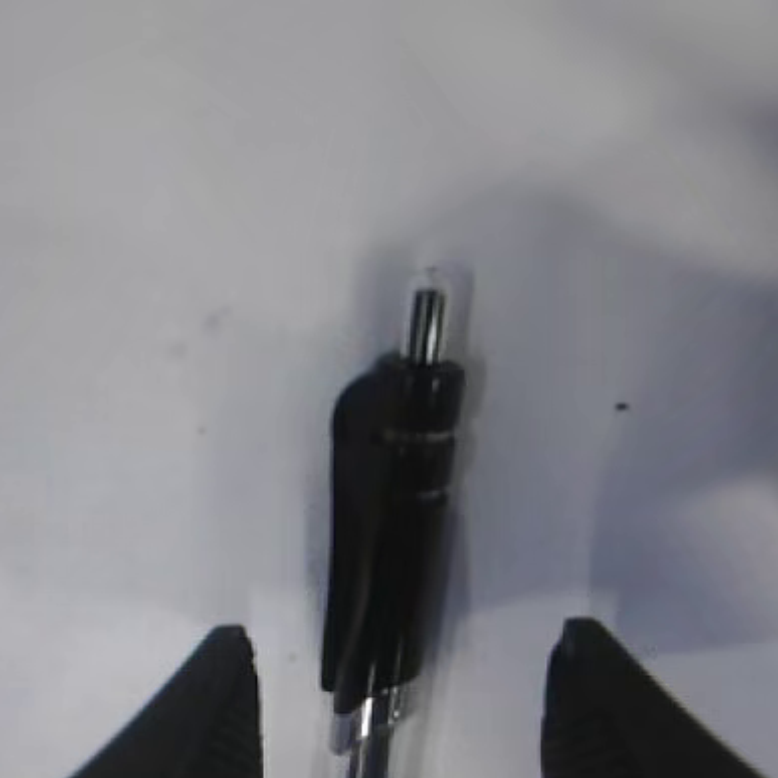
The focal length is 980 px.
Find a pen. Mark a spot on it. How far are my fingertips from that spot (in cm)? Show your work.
Where the fingertips would meet: pixel (393, 651), depth ≈ 12.1 cm
Pen: pixel (397, 413), depth ≈ 12.0 cm
Ahead = object depth − fingertip depth = 12.0 − 12.1 = -0.1 cm
Right of the fingertips ≈ 0.0 cm
Down from the fingertips ≈ -2.9 cm
Distance = √(ahead² + right² + down²) = √((-0.1)² + 0.0² + (-2.9)²) = 2.9 cm
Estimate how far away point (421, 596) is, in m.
0.13
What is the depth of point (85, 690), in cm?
14.8
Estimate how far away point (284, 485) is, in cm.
13.4
